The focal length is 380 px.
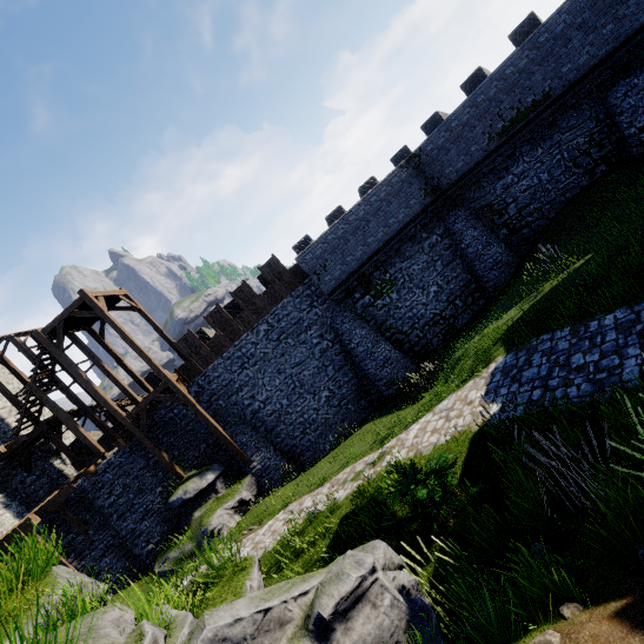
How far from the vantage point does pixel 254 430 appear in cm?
2111

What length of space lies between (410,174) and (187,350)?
15.1 meters

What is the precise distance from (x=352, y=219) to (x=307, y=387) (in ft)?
31.1

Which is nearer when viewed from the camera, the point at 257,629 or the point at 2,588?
the point at 257,629

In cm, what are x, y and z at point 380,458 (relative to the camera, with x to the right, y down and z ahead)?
(172, 388, 1090)

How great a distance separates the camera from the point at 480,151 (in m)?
17.5

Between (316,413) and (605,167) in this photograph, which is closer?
(605,167)

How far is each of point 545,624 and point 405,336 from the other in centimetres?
1802

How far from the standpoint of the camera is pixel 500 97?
52.3 feet

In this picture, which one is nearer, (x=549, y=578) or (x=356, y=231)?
(x=549, y=578)

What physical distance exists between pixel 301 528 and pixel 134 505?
13038 mm

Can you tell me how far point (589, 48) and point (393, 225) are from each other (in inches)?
410

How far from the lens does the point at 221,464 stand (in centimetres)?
2073

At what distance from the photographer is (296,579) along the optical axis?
479 cm

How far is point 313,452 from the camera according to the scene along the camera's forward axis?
70.4 feet

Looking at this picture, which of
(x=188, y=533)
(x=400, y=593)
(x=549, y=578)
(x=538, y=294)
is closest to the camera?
(x=549, y=578)

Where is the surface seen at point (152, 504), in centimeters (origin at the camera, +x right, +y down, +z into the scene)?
(-851, 918, 1993)

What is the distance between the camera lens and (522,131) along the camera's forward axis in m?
16.3

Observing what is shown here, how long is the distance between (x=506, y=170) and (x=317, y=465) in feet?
56.8

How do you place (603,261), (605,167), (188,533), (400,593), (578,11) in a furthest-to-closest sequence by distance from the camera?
(188,533) > (605,167) > (578,11) > (603,261) > (400,593)

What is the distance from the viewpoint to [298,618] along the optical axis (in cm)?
437

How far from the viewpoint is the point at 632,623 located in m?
2.60

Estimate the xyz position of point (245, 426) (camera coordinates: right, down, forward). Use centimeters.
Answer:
(-406, 561, 2085)
